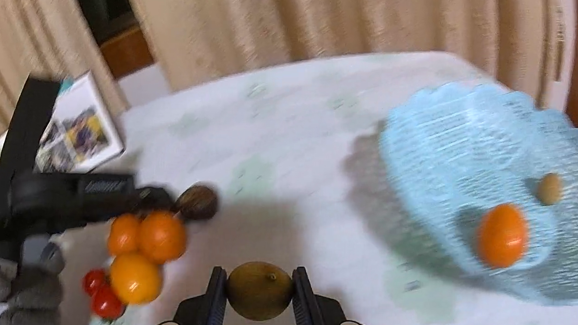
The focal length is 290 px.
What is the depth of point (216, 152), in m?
0.321
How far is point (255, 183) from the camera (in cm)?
26.3
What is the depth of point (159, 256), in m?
0.206
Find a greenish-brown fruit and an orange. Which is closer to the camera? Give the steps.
Greenish-brown fruit: pixel (258, 289), depth ≈ 11.3 cm
Orange: pixel (135, 276), depth ≈ 18.2 cm
Comparison: 11.3 < 18.2
Closer: greenish-brown fruit
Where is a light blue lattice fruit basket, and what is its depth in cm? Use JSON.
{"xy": [461, 151], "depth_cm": 20.3}
